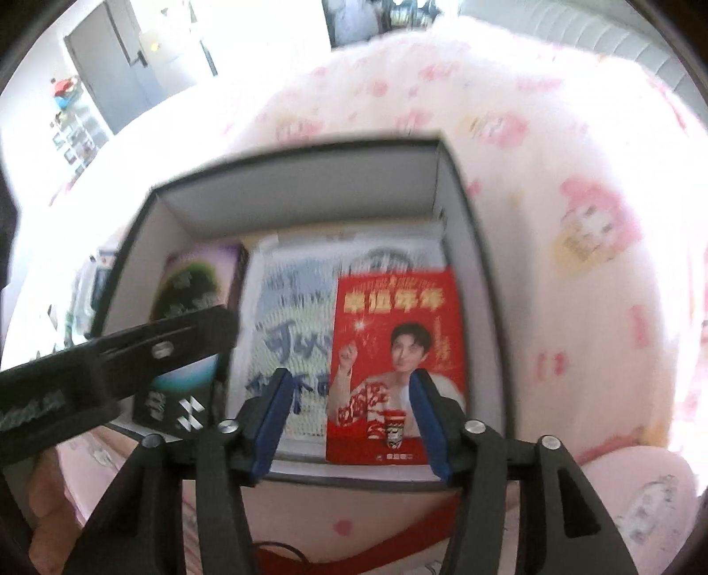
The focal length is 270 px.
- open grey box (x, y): (305, 208)
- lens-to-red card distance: 175 millimeters
